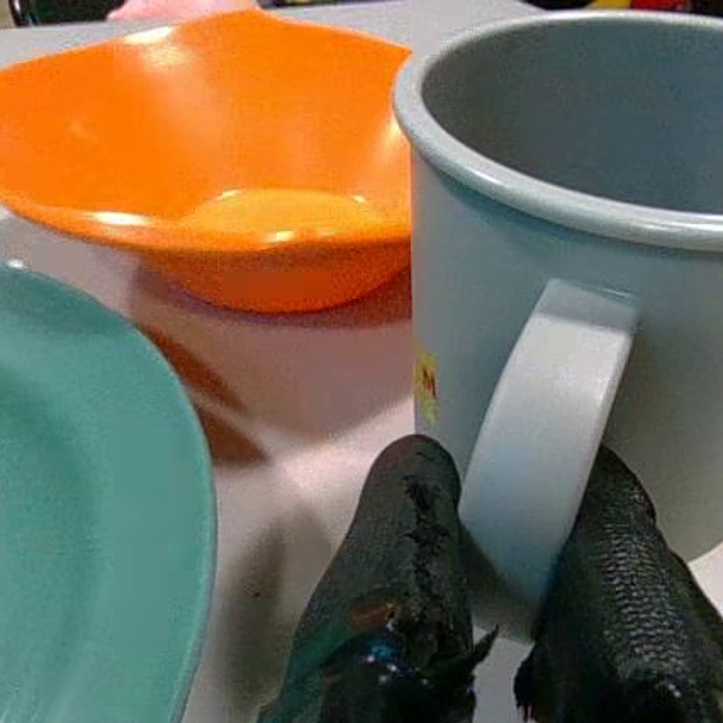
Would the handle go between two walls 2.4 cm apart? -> Yes
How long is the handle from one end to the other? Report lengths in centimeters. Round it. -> 3 cm
